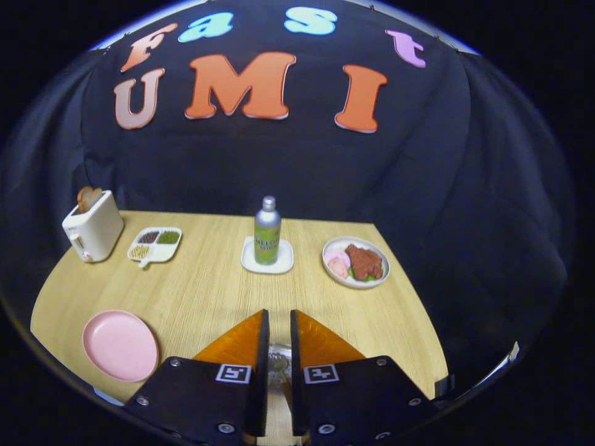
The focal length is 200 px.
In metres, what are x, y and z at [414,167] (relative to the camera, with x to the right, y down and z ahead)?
(0.453, -0.247, 0.664)

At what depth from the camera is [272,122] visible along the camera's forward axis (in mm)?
580

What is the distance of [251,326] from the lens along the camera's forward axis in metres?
0.109

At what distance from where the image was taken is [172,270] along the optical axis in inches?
17.55

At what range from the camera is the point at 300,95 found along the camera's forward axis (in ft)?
1.711

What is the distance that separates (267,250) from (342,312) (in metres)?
0.243

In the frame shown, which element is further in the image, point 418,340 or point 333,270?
point 333,270

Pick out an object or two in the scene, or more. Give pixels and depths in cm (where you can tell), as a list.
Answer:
- worktop [202,297]: 39.4 cm
- bottle [268,231]: 44.5 cm
- coaster [284,261]: 53.2 cm
- pink plate [121,345]
- toaster [92,227]
- divided tray [155,243]: 49.8 cm

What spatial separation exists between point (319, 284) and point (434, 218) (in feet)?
1.693

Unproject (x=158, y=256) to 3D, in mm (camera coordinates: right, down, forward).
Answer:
(-381, 104, 460)

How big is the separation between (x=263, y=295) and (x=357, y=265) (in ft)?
0.849

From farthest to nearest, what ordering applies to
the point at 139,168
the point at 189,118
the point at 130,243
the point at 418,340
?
the point at 139,168 > the point at 189,118 > the point at 130,243 > the point at 418,340

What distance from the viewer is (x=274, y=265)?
1.687 feet

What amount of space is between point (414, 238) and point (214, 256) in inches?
28.59

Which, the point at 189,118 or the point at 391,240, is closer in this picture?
the point at 189,118

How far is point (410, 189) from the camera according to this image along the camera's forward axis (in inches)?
28.19

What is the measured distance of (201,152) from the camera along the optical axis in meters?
0.635

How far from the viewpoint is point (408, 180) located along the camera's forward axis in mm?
696
